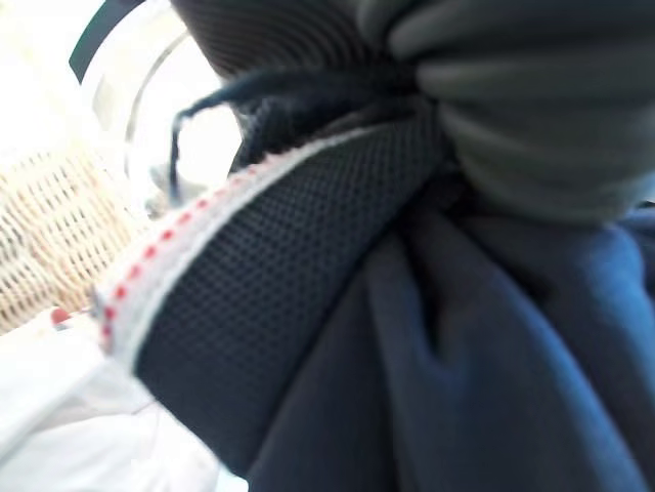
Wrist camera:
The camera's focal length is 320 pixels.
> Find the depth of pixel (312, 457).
approx. 0.050 metres
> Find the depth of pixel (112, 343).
approx. 0.067 metres
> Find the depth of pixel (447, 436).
approx. 0.047 metres
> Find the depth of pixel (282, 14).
approx. 0.061 metres
